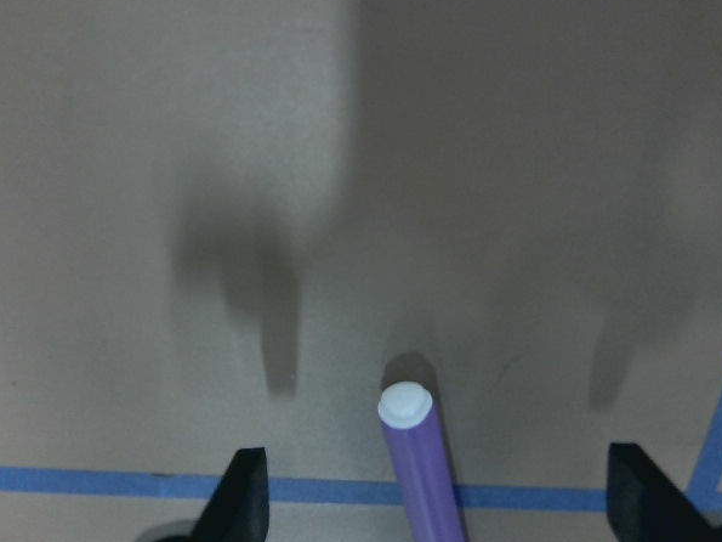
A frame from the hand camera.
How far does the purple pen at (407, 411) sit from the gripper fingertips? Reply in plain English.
2 cm.

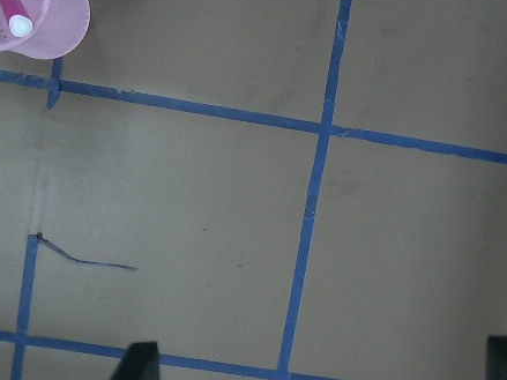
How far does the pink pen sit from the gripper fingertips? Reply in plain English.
32 cm.

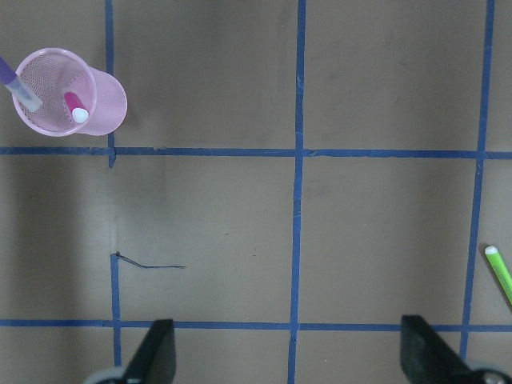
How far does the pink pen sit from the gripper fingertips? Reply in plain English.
31 cm.

